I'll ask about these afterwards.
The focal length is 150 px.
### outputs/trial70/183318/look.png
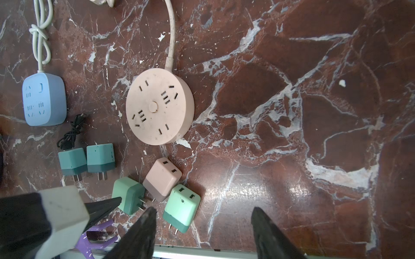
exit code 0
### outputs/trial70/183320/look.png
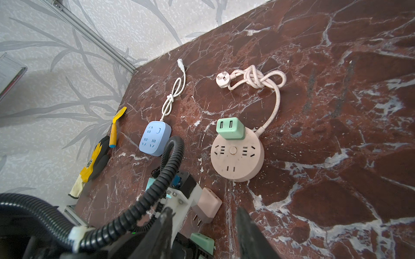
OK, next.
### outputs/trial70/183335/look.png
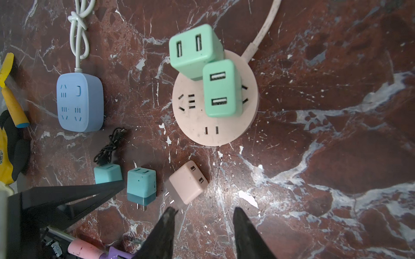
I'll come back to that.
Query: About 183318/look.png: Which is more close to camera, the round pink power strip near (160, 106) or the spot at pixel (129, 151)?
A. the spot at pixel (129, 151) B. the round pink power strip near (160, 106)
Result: B
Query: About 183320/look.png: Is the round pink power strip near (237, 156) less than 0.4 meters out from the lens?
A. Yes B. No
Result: A
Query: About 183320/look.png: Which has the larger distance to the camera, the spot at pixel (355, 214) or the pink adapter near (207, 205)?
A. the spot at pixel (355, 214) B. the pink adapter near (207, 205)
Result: B
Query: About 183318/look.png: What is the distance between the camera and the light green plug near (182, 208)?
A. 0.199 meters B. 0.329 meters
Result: A
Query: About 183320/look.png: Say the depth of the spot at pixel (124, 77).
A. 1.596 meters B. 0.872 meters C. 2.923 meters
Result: B
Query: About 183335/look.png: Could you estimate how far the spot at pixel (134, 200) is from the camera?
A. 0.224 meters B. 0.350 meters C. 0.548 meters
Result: A
